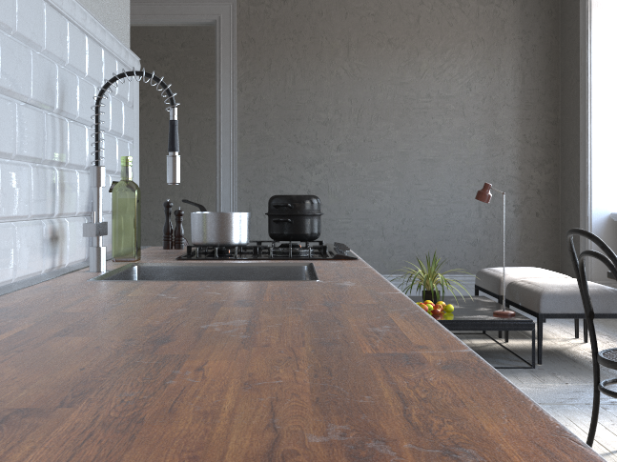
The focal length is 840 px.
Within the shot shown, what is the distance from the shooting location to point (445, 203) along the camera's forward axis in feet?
27.1

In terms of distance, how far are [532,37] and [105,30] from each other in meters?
6.58

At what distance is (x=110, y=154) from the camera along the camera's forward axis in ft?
8.06

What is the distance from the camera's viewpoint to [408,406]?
0.67 metres

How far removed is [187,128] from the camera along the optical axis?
1052 centimetres

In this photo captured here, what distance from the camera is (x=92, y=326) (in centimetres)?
109

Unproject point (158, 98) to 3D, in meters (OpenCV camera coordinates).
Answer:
(-1.88, -1.66, 10.49)

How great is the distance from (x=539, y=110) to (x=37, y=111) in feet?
23.4

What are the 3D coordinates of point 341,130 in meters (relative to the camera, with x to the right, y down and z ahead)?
(0.32, -0.98, 8.22)

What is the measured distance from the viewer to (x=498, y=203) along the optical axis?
8.28 m

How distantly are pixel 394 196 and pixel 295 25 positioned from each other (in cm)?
193

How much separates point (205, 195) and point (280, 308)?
369 inches

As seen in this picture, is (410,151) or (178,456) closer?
(178,456)

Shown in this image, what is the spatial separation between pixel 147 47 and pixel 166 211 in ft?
26.7

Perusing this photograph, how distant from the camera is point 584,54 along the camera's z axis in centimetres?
748

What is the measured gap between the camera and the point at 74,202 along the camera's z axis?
2057mm

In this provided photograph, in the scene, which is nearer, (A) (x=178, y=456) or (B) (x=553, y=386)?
(A) (x=178, y=456)

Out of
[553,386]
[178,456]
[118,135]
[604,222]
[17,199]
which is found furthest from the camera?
[604,222]

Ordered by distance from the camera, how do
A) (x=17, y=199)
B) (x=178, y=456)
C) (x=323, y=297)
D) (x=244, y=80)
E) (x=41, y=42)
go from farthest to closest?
(x=244, y=80) > (x=41, y=42) > (x=17, y=199) > (x=323, y=297) > (x=178, y=456)

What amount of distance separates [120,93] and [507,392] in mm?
2112

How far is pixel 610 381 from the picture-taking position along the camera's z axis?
10.6 feet

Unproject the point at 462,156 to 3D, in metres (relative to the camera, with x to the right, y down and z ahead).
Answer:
(1.50, -0.73, 8.25)

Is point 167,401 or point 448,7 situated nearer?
point 167,401
